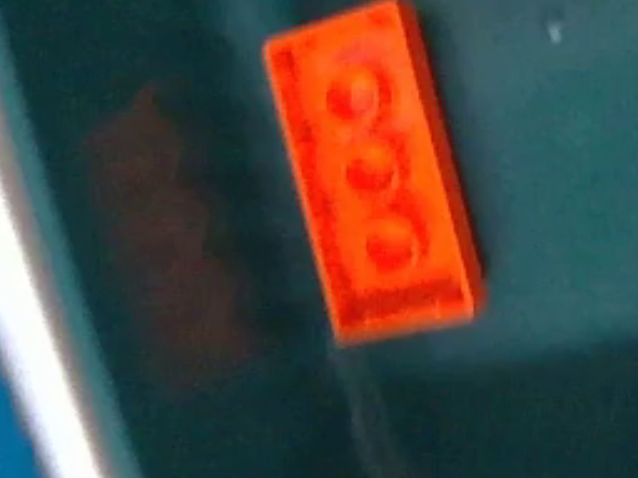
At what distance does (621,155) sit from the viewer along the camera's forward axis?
188mm

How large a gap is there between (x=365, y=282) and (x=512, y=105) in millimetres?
48

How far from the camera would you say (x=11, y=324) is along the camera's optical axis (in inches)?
10.48

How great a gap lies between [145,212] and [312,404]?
5.6 cm

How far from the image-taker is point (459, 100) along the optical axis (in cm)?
20.2

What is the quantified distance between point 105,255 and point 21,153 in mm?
23

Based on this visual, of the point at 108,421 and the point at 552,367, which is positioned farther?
the point at 552,367

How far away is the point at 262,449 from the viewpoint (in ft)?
0.653

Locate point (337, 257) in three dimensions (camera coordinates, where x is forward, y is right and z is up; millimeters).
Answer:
(207, 4, -4)

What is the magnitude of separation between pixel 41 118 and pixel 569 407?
0.117 meters

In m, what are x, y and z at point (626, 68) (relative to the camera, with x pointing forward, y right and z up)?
(0.185, 0.060, 0.033)

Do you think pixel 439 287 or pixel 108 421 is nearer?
pixel 108 421

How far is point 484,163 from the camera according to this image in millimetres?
201

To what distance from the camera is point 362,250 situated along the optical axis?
0.204 metres

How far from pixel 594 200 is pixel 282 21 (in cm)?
8.0

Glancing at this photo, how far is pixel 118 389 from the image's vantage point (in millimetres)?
175

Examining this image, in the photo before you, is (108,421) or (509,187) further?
(509,187)

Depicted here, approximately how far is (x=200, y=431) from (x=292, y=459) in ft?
0.083

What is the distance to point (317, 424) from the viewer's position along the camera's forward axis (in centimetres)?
21.4

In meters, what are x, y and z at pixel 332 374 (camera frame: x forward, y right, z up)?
(0.219, 0.003, -0.030)

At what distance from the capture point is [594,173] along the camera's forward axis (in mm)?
190
